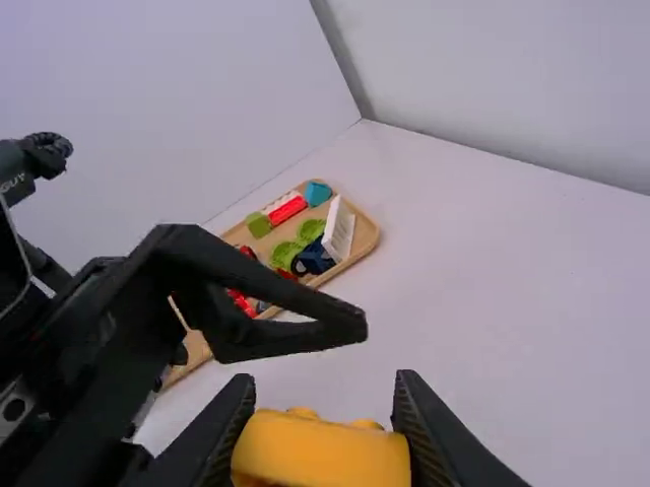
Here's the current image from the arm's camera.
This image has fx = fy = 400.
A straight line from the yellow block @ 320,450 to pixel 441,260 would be 362 millimetres long.
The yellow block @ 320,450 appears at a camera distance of 74 millimetres.
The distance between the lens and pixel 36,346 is 116 millimetres.
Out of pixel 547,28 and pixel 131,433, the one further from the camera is pixel 547,28.
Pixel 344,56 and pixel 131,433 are 791 millimetres apart.
